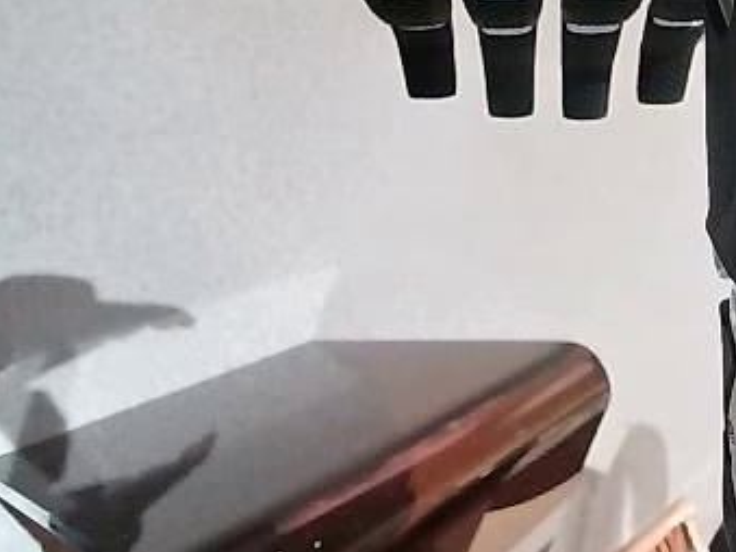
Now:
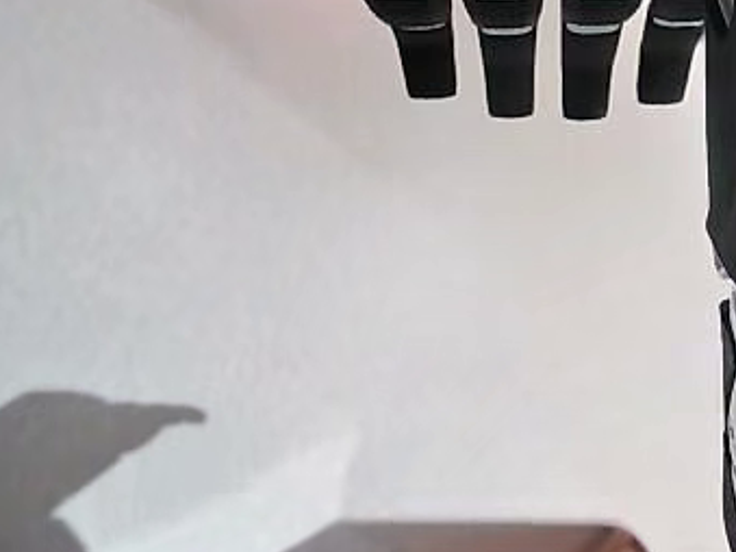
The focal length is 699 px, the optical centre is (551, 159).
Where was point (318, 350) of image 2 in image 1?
[302, 187]
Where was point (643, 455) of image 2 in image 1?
[606, 327]
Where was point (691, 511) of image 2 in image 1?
[645, 383]
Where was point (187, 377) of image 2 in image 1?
[173, 192]
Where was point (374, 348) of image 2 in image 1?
[357, 193]
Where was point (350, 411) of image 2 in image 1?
[330, 248]
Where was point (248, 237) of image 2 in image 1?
[239, 69]
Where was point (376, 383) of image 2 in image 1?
[357, 225]
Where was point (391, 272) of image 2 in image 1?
[379, 124]
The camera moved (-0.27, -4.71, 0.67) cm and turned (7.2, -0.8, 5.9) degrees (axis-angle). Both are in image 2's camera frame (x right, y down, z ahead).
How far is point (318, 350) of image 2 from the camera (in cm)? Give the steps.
Same point in image 1: (302, 187)
Lens distortion: small
Without the rotation = (302, 187) rotated by (-7.2, 0.8, -5.9) degrees = (318, 301)
Shift in y = 301 - 350 = -49 px
Pixels from centre = 301 - 159 = 142 px
Depth = (focal length * move down - pixels from centre * move ahead) / shift = (699 * (-4.71) - 142 * 0.67) / (-49) = (-3292.29 - 95.14) / (-49) = -3387.43 / (-49) = 69.1 cm
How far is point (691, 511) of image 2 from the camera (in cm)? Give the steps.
Same point in image 1: (645, 383)
Lens distortion: small
Without the rotation = (645, 383) rotated by (-7.2, 0.8, -5.9) degrees = (688, 473)
Shift in y = 473 - 511 = -38 px
Pixels from centre = 473 - 159 = 314 px
Depth = (focal length * move down - pixels from centre * move ahead) / shift = (699 * (-4.71) - 314 * 0.67) / (-38) = (-3292.29 - 210.38) / (-38) = -3502.67 / (-38) = 92.2 cm
